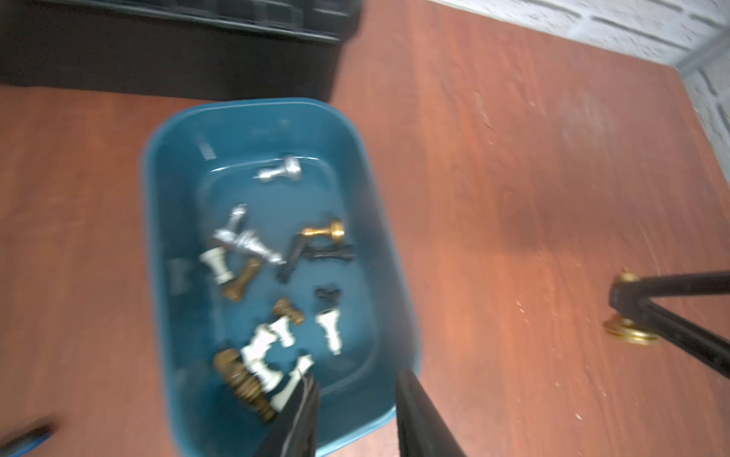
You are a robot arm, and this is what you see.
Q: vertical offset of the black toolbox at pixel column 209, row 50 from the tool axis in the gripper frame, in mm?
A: The gripper should go 119 mm up.
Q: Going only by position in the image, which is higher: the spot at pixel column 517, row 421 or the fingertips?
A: The fingertips are higher in the image.
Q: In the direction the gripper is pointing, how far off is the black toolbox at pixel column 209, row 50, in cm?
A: 18.9 cm from the fingertips.
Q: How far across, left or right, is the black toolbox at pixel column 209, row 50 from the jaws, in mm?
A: 125 mm to the left, roughly.
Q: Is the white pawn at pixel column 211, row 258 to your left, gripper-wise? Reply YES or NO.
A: YES
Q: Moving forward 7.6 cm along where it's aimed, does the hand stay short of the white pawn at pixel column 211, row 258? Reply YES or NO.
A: YES
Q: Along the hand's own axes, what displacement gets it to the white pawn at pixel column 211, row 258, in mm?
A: Shift 128 mm to the left, 29 mm down and 124 mm forward.
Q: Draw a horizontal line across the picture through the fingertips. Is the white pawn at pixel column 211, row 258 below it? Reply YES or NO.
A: NO.
